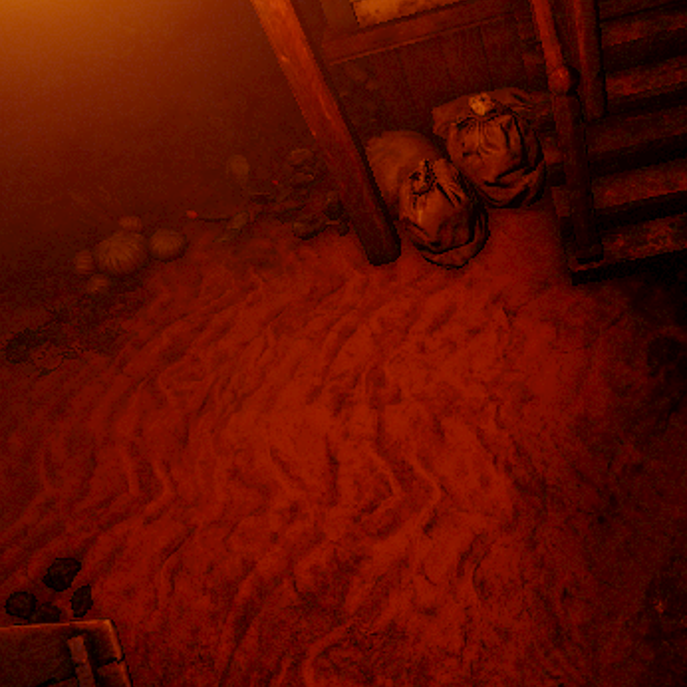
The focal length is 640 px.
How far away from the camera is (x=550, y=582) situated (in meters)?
2.35

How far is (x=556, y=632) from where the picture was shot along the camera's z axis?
226 centimetres

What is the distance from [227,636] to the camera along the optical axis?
278cm

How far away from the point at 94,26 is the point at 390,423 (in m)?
7.62

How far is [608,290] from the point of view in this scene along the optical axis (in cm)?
311

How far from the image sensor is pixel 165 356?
4.12 m

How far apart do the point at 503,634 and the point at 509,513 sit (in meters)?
0.45

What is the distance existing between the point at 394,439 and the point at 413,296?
92 cm

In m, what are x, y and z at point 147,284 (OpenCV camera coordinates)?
(-1.31, -0.43, 4.69)

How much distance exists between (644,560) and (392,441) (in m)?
1.23

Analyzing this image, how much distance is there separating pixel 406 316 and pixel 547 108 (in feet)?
4.57

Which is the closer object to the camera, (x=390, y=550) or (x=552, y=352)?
(x=390, y=550)

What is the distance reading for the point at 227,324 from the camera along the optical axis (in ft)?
13.4

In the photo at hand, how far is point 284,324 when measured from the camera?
12.8ft

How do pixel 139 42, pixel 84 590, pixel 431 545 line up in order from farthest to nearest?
pixel 139 42 → pixel 84 590 → pixel 431 545

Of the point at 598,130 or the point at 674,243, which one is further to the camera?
the point at 598,130

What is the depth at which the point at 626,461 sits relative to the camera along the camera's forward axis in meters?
2.52

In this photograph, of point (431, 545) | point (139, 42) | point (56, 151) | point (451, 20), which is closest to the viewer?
point (431, 545)

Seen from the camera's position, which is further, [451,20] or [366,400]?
[451,20]

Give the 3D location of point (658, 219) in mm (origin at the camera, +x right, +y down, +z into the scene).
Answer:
(1674, -659, 3110)

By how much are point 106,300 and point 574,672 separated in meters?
3.71

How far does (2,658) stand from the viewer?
2.35 meters

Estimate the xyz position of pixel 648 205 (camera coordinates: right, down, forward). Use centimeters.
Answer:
(159, -72, 306)
